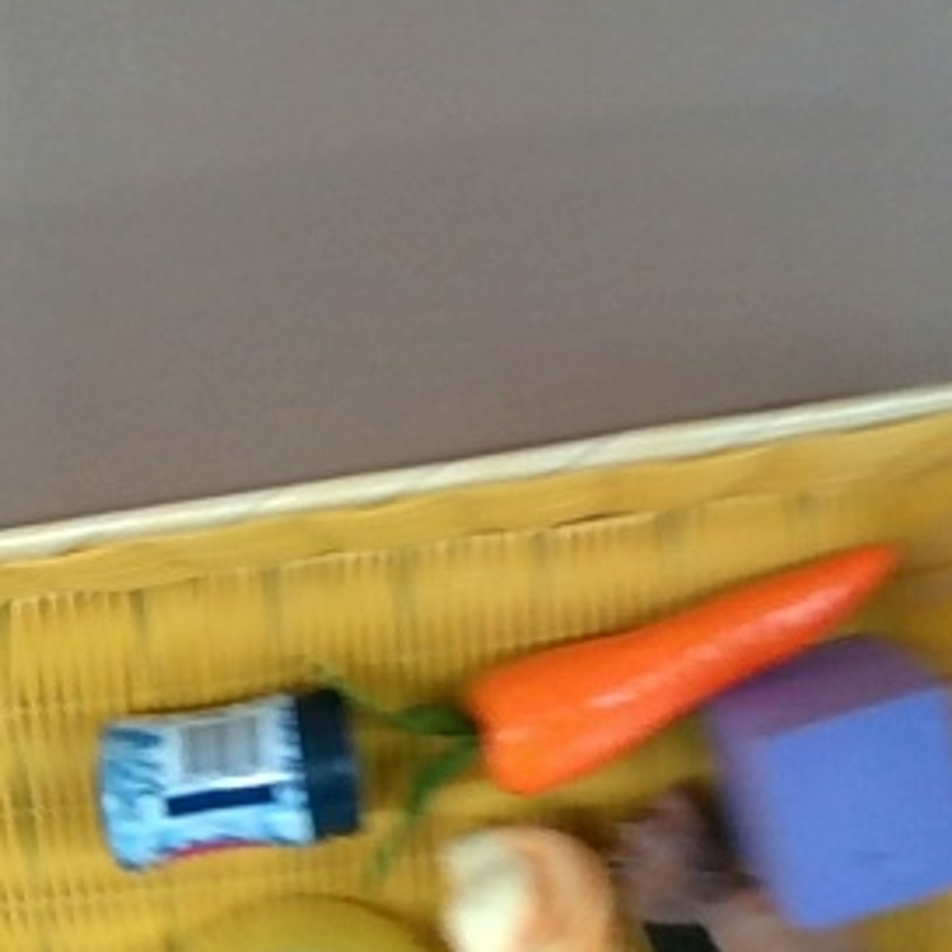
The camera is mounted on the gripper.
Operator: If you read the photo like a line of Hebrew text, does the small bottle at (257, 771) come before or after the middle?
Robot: after
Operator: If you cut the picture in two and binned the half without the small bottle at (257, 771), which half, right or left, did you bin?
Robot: right
